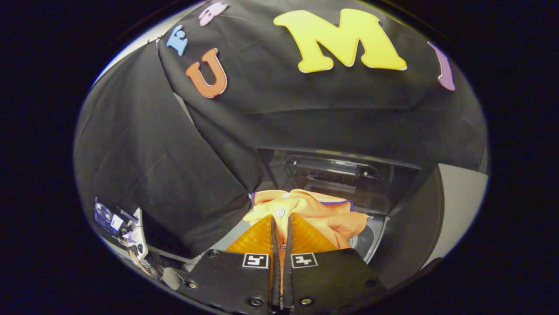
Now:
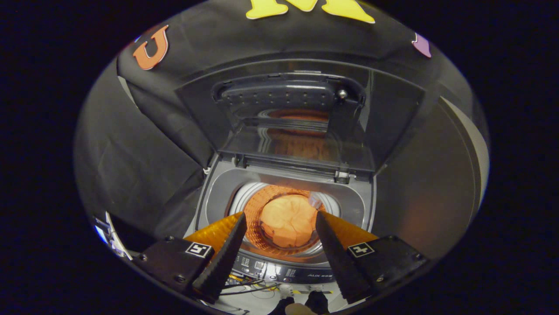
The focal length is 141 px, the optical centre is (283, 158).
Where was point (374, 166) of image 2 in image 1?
[386, 211]
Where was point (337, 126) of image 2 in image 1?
[361, 188]
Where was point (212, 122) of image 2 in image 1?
[281, 175]
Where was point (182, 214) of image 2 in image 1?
[218, 228]
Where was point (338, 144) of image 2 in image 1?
[362, 197]
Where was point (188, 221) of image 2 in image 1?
[222, 234]
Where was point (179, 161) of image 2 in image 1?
[229, 183]
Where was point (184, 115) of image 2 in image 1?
[240, 146]
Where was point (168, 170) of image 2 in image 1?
[217, 189]
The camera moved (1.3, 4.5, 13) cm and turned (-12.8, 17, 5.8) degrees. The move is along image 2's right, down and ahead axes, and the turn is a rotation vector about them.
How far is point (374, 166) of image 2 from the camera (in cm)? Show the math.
Same point in image 1: (386, 211)
Lens distortion: too large to triangulate
Depth ≈ 21.7 cm
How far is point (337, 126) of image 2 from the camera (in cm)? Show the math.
Same point in image 1: (361, 188)
Lens distortion: too large to triangulate
Depth ≈ 17.1 cm
